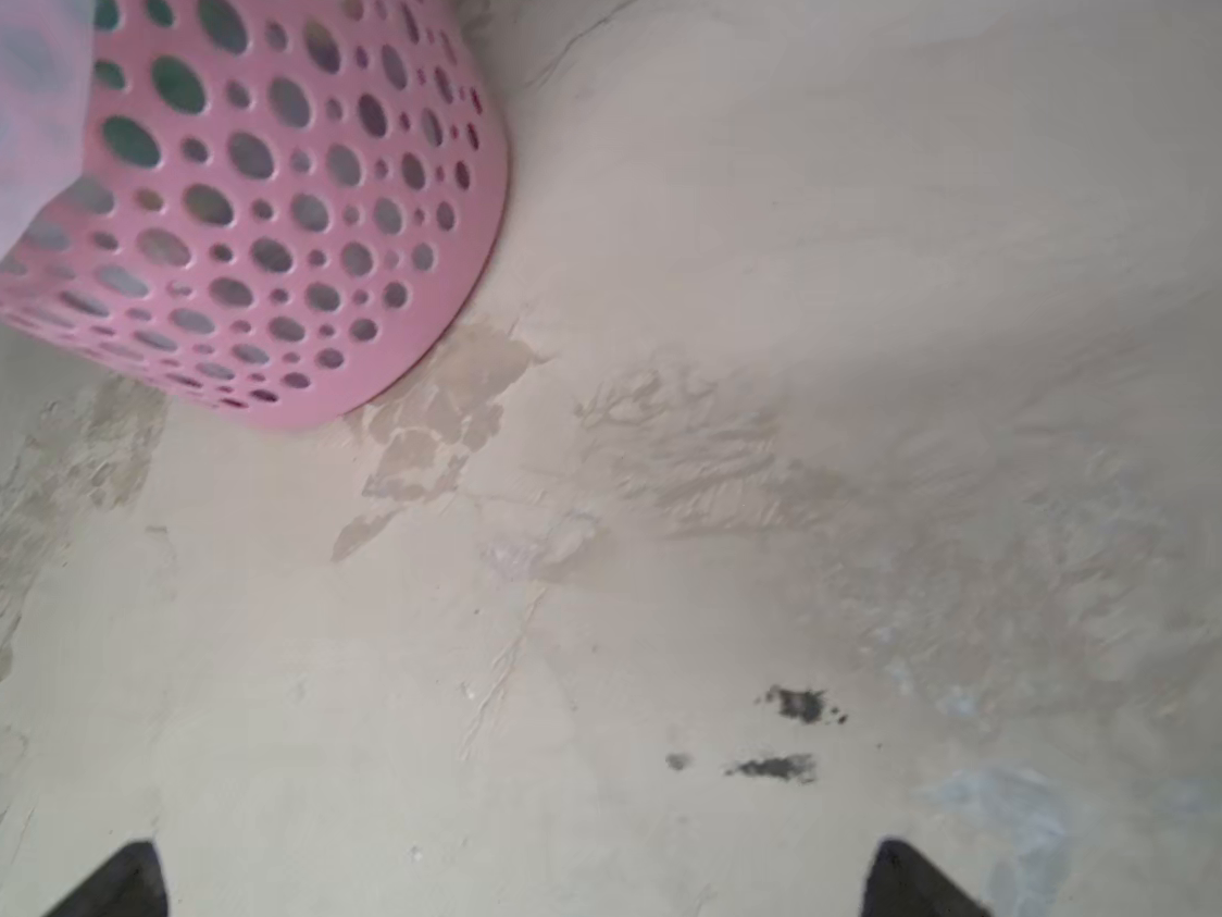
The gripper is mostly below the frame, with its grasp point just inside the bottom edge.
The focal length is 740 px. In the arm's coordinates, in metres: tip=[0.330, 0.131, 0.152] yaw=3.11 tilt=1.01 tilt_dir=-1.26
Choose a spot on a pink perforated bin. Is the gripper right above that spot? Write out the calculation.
Pink perforated bin: at (261, 248)
Going straight down, the gripper lands at: (739, 886)
Error right in the picture ≈ -0.104 m
Error up in the picture ≈ 0.172 m
Picture right, in the arm's axes = (cos(yaw), sin(yaw)) = (cos(3.11), sin(3.11)) = (-1.000, 0.032)
Picture up, in the arm's axes = (-sin(yaw), cos(yaw)) = (-0.032, -1.000)
Move = error right * picture right + error up * picture up = -0.104 * (-1.000, 0.032) + 0.172 * (-0.032, -1.000) = (0.098, -0.175) m
New position = tip + move = (0.330, 0.131) + (0.098, -0.175) = (0.428, -0.044) m
Length of the move = sqrt(0.098^2 + (-0.175)^2) = 0.201 m
Lined up (within 0.02 m)? 0.201 >= 0.02, so no
